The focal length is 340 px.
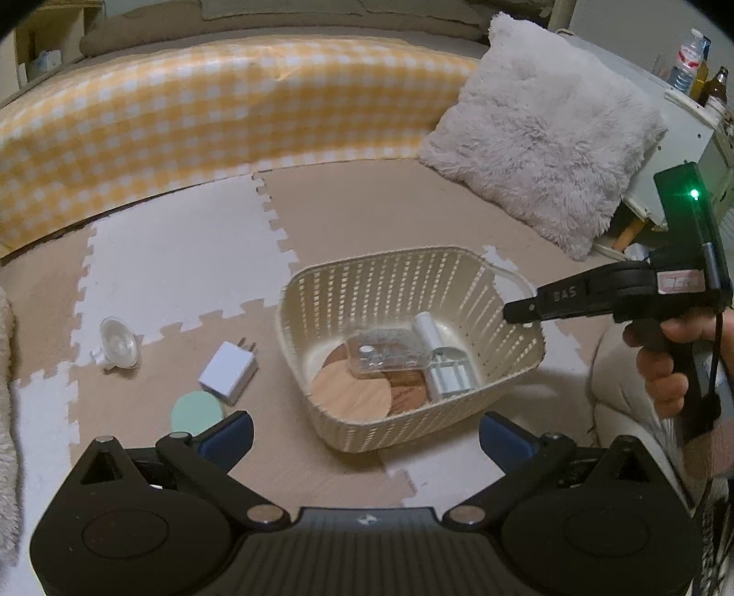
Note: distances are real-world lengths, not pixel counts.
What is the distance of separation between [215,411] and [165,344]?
10.8cm

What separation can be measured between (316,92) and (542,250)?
1.412ft

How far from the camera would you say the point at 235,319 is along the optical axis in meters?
0.336

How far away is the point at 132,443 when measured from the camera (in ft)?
0.797

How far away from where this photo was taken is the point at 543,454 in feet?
0.267

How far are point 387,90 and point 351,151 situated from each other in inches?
5.35

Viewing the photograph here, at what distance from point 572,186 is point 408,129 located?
31.9 cm

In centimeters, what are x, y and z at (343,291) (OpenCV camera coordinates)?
(-1.9, -3.7, 29.4)

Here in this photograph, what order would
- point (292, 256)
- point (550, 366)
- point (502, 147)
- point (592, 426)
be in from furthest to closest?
point (502, 147) → point (292, 256) → point (550, 366) → point (592, 426)

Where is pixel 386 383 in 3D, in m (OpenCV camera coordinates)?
(0.017, 0.041, 0.284)

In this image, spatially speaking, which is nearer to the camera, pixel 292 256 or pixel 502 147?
pixel 292 256

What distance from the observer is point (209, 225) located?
0.417 m

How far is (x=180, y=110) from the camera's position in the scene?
0.346 meters

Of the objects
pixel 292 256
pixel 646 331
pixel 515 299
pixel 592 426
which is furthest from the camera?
pixel 292 256

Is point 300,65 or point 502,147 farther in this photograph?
point 502,147

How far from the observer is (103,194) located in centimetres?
38.6

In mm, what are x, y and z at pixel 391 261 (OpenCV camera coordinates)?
(21, -62, 286)

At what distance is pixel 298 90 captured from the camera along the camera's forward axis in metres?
0.397

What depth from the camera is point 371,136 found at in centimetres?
55.0

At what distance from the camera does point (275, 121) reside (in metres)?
0.435

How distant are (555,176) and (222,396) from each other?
54.0 centimetres

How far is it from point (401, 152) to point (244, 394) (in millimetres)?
534

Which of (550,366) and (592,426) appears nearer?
(592,426)
